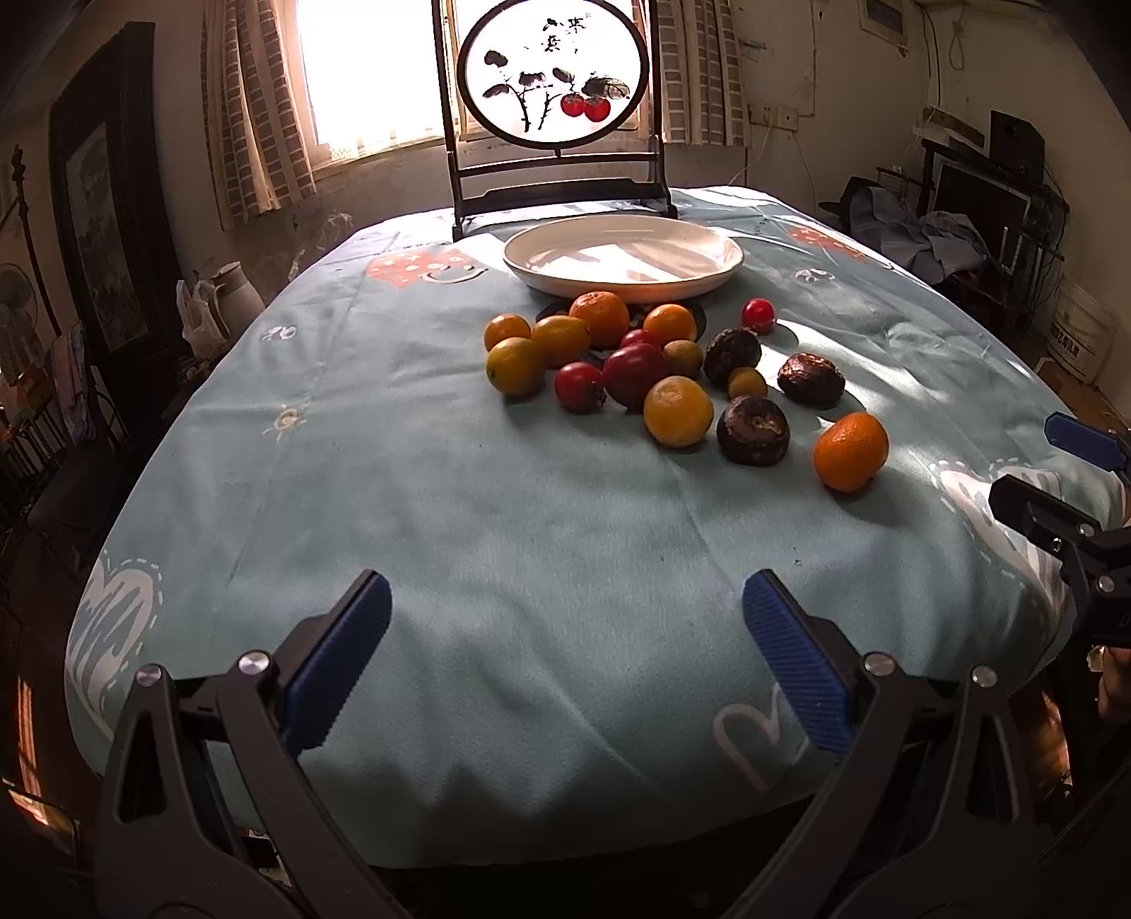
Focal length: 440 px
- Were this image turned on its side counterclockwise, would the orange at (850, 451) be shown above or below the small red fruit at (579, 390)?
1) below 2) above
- 2) above
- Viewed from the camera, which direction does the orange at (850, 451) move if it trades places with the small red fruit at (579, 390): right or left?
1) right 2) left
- 2) left
